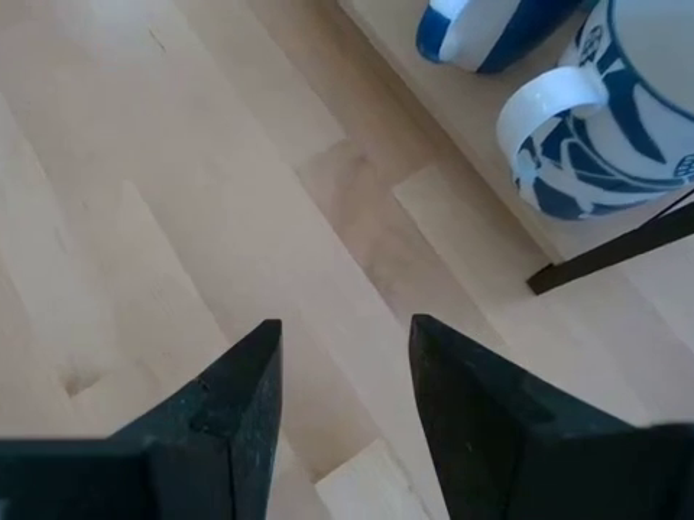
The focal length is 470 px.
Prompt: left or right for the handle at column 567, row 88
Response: right

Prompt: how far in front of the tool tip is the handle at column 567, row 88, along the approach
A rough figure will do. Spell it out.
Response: three inches

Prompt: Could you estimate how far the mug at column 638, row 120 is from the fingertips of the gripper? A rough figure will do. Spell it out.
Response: six inches

